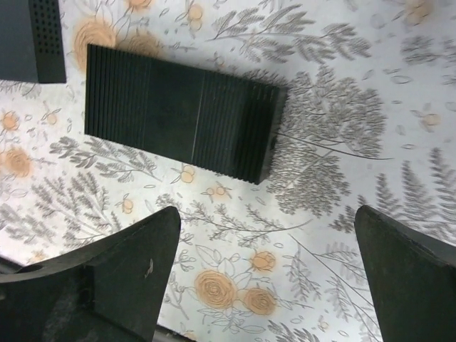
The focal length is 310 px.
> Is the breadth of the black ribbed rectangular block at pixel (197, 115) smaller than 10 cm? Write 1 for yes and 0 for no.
1
